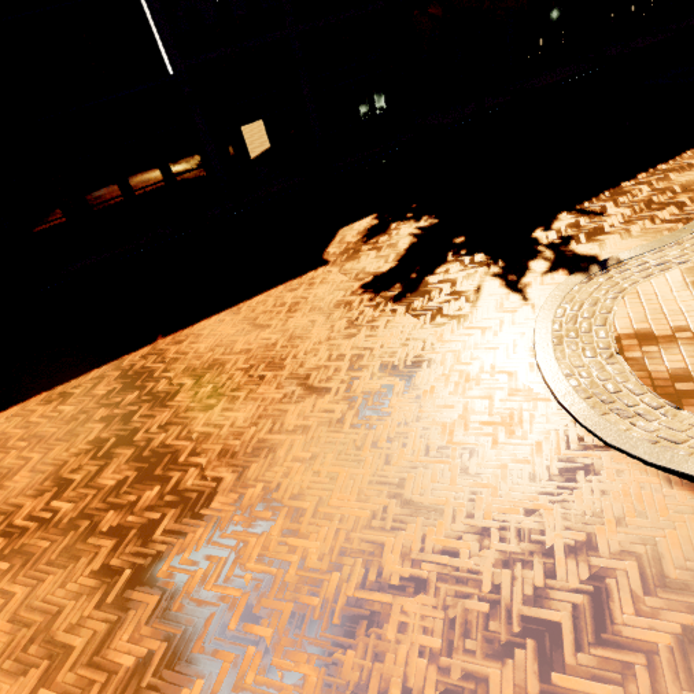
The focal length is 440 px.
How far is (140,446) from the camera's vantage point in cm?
613

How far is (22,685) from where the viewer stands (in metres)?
3.70

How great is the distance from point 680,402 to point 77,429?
8.15 m

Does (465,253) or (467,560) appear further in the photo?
(465,253)

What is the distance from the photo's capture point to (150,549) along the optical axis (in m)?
4.62

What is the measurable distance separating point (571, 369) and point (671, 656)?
3.12 m

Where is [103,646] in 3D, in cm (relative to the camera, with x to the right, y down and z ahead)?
(-226, 278, 383)

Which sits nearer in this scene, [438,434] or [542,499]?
[542,499]

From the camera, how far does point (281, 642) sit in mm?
3525

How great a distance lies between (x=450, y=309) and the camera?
23.6 feet

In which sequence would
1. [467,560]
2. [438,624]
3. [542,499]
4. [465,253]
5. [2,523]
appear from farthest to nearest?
[465,253]
[2,523]
[542,499]
[467,560]
[438,624]

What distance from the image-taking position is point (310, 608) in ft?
12.2

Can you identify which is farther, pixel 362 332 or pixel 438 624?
pixel 362 332

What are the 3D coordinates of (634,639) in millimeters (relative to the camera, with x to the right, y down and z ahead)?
(2061, 2105, 3030)

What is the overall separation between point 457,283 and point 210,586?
6039mm

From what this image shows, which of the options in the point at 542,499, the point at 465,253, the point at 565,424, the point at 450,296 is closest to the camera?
the point at 542,499

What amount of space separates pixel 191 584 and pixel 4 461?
4.52m

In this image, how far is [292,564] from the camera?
161 inches

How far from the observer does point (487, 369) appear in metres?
5.79

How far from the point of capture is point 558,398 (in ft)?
16.5

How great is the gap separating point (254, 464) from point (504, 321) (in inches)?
162

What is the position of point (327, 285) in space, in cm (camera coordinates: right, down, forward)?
(-41, -121, 899)

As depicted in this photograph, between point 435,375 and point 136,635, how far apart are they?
4416 millimetres
